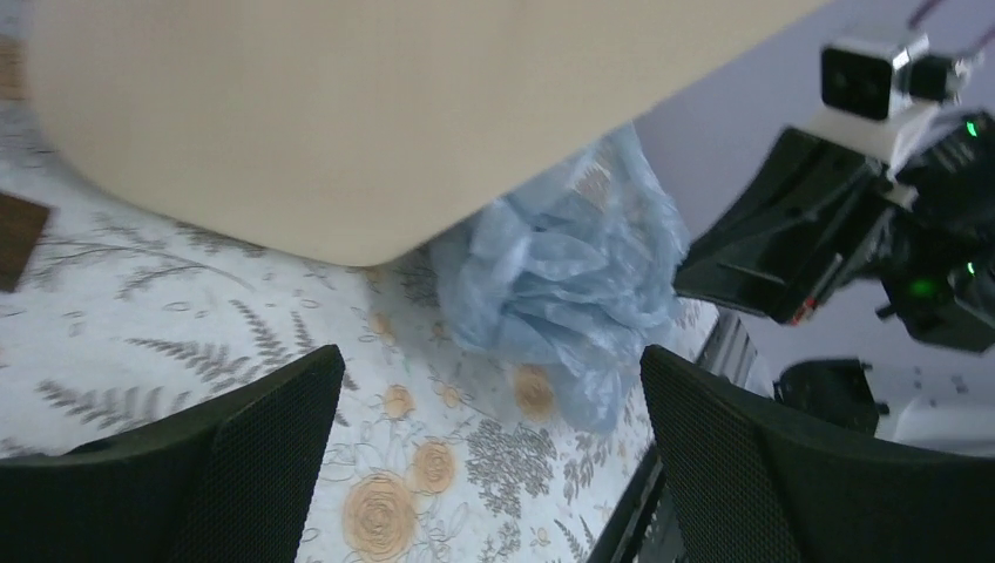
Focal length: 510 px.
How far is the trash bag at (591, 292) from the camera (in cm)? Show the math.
Real span: about 12.5 cm
Opposite edges: (488, 353), (688, 236)
Apparent span = sqrt((688 - 488)^2 + (353 - 236)^2) = 232 px
Distance from the camera = focal length * real span / apparent span = 510 * 12.5 / 232 = 27.5 cm
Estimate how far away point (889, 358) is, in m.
0.729
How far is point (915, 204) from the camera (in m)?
0.304
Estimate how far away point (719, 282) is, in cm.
28.6
